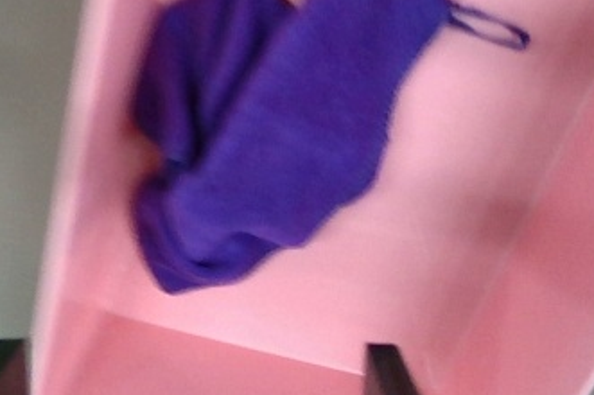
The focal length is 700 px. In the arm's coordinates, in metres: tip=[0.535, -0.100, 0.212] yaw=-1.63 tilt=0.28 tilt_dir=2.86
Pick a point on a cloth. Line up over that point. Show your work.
Cloth: pixel (271, 114)
Spot straight below the gripper: (241, 117)
Offset right in the image ≈ 0.013 m
Offset up in the image ≈ 0.000 m
Image right, in the arm's axes = (cos(yaw), sin(yaw)) = (cos(-1.63), sin(-1.63)) = (-0.059, -0.998)
Image up, in the arm's axes = (-sin(yaw), cos(yaw)) = (0.998, -0.059)
Move = offset right × image right + offset up × image up = 0.013 × (-0.059, -0.998) + 0.000 × (0.998, -0.059) = (-0.001, -0.013) m
New position = tip + move = (0.535, -0.100) + (-0.001, -0.013) = (0.534, -0.113) m
Length of the move = √((-0.001)² + (-0.013)²) = 0.013 m
Lined up before moving (within 0.02 m)? 0.013 < 0.02, so yes
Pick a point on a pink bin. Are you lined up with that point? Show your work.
Pink bin: pixel (532, 221)
Spot straight below the gripper: (241, 117)
Offset right in the image ≈ 0.154 m
Offset up in the image ≈ -0.081 m
Image right, in the arm's axes = (cos(yaw), sin(yaw)) = (cos(-1.63), sin(-1.63)) = (-0.059, -0.998)
Image up, in the arm's axes = (-sin(yaw), cos(yaw)) = (0.998, -0.059)
Move = offset right × image right + offset up × image up = 0.154 × (-0.059, -0.998) + (-0.081) × (0.998, -0.059) = (-0.090, -0.149) m
New position = tip + move = (0.535, -0.100) + (-0.090, -0.149) = (0.445, -0.249) m
Length of the move = √((-0.090)² + (-0.149)²) = 0.174 m
Lined up (within 0.02 m)? 0.174 ≥ 0.02, so no
